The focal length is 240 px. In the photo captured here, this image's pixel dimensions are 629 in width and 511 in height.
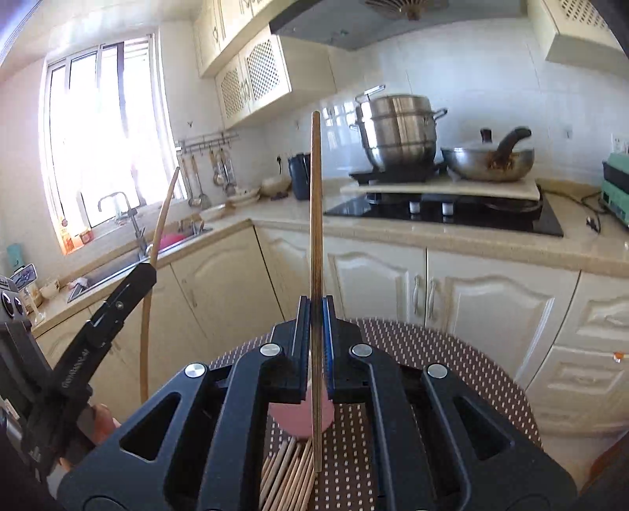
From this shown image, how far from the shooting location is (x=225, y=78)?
126.3cm

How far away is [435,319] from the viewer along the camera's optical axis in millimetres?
606

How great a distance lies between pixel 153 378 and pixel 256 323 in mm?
631

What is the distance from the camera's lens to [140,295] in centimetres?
12.7

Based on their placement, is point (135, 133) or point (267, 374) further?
point (135, 133)

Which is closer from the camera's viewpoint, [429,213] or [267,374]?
[267,374]

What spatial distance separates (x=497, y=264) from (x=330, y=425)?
46.1 cm

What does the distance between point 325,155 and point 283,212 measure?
0.580 m

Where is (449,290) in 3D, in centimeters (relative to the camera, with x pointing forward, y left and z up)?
(54.5, -34.1, -12.5)

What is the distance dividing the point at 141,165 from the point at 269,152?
0.962 meters

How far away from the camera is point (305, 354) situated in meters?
0.081

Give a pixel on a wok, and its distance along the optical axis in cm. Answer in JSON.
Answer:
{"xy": [488, 160], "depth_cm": 47.5}

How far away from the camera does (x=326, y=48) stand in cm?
103.2

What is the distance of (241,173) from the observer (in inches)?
64.01

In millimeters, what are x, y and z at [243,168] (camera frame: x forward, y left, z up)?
(1630, 519, 522)

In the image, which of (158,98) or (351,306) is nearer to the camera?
(351,306)

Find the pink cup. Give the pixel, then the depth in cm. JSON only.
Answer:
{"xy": [292, 418], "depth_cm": 23.0}

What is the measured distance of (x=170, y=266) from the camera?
86.3 cm

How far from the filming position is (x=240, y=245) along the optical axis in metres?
1.089
